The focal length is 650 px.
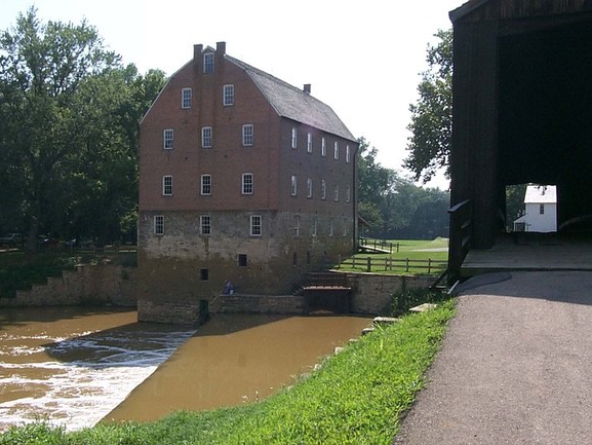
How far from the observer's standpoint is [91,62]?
49.0m

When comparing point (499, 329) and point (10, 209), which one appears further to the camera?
point (10, 209)

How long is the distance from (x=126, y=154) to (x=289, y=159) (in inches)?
649

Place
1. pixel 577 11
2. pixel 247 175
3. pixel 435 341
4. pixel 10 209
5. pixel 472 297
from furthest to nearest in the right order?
pixel 10 209 > pixel 247 175 > pixel 577 11 > pixel 472 297 > pixel 435 341

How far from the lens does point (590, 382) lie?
5.80 metres

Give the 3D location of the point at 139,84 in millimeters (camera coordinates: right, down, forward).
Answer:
(-12359, -10824, 51205)

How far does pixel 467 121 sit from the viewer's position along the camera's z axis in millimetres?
12589

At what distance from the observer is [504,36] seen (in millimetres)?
12859

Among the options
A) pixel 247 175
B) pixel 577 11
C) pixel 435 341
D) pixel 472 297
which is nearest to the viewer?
pixel 435 341

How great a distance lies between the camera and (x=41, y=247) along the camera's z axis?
52988 mm

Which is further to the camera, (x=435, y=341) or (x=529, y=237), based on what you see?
(x=529, y=237)

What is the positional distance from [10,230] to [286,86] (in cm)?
3441

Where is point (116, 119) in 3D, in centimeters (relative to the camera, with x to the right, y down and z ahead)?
(-1337, -764, 4843)

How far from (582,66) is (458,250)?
8.70 m

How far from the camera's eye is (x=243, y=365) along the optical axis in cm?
2434

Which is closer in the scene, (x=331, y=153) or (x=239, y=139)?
(x=239, y=139)

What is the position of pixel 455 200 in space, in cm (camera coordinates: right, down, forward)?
(310, -42, 1266)

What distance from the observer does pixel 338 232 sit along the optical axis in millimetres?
46207

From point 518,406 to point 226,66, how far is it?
34.1m

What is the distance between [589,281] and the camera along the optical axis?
9.39 m

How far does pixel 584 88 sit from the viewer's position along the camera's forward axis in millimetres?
18234

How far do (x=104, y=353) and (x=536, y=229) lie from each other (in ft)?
179

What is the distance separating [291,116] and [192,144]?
6.08 metres
